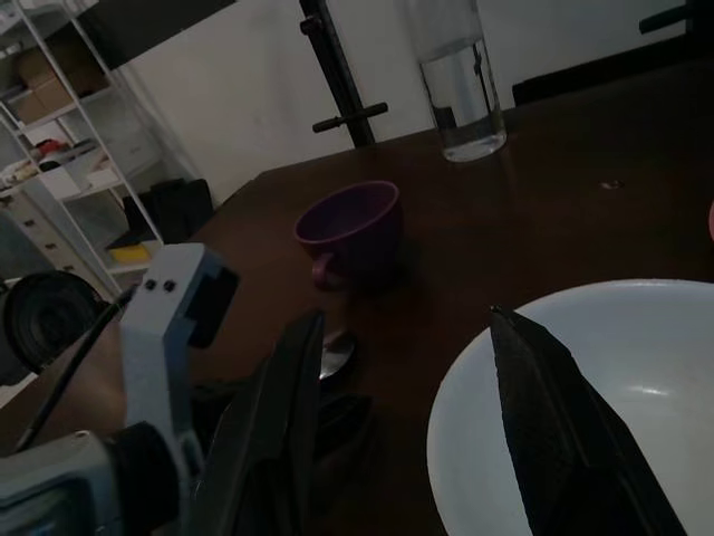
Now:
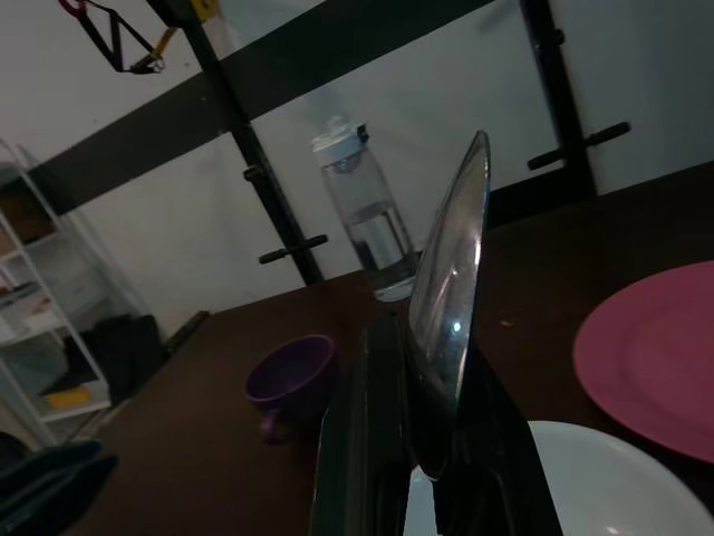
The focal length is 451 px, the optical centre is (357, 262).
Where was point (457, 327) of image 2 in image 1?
moved
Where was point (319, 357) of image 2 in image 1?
[380, 207]
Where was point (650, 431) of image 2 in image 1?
out of view
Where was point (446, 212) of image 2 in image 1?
on the gripper
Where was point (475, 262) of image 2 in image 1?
moved
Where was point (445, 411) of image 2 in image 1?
on the gripper
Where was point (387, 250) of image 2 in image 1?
[467, 96]
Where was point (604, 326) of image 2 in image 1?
out of view
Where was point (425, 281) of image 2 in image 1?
on the gripper
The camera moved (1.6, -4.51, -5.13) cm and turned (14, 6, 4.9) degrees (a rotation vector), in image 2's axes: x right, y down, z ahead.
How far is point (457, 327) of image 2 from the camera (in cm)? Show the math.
In image 1: it moved, so can't triangulate
Depth: about 7.0 cm
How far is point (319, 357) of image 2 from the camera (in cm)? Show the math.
In image 1: (380, 207)
Lens distortion: small
With the camera's turn undone = (380, 207) rotated by (-14, -6, -4.9) degrees = (333, 318)
Shift in y = 318 - 357 = -39 px
Pixels from centre = 318 - 262 = 56 px
Depth = (focal length * move down - pixels from centre * move ahead) / shift = (451 * (-4.51) - 56 * (-5.13)) / (-39) = (-2034.01 - (-287.28)) / (-39) = -1746.73 / (-39) = 44.8 cm
